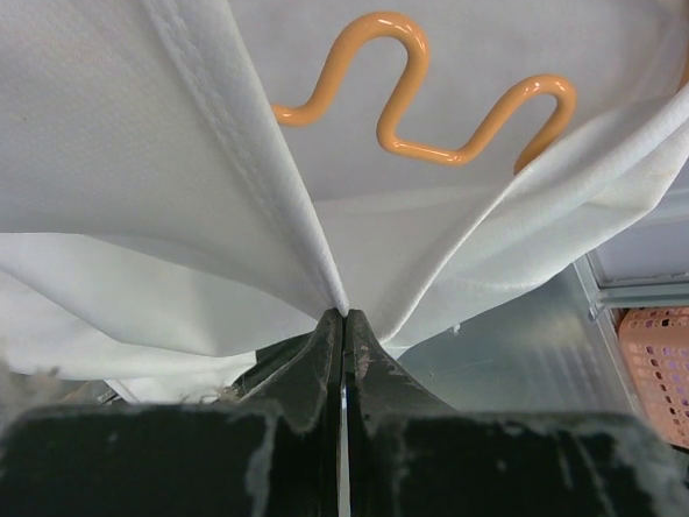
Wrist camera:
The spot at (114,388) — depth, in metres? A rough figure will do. The depth is 0.31 metres.
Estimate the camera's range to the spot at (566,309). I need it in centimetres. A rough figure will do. Approximately 64 centimetres.
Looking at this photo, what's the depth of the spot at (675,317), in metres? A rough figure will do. Approximately 0.64 metres.
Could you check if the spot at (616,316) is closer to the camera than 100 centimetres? Yes
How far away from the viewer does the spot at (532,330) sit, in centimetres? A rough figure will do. It's 59 centimetres away.
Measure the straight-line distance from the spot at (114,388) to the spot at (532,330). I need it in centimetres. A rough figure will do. 49 centimetres
